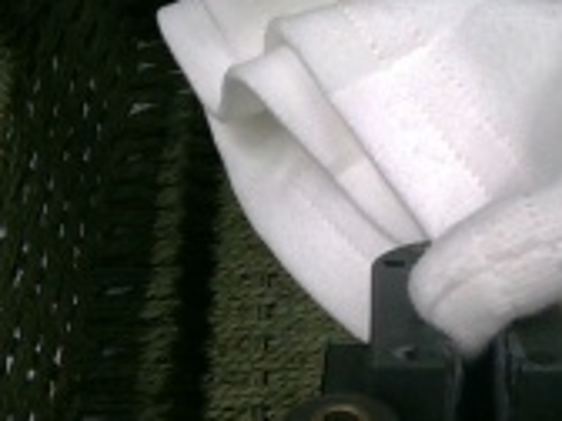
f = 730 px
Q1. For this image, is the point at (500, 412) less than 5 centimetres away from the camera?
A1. no

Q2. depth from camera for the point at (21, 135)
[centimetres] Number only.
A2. 23.8

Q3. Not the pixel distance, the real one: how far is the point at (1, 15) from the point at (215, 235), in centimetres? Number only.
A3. 10.0

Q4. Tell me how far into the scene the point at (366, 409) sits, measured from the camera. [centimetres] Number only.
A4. 7.0

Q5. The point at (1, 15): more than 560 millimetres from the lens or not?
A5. no

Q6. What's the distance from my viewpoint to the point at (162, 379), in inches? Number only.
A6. 9.8

